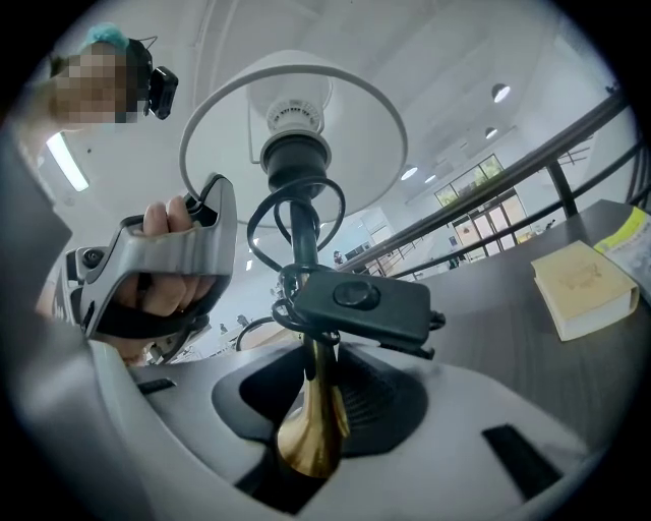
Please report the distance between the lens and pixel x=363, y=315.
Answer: 7.8 centimetres
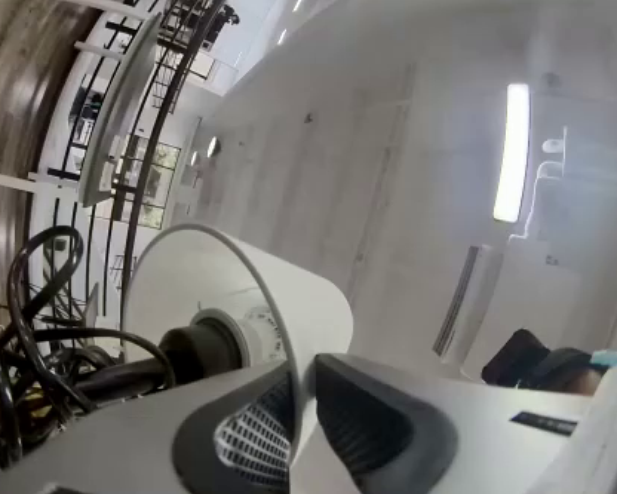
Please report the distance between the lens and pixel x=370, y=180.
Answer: 299.3 centimetres
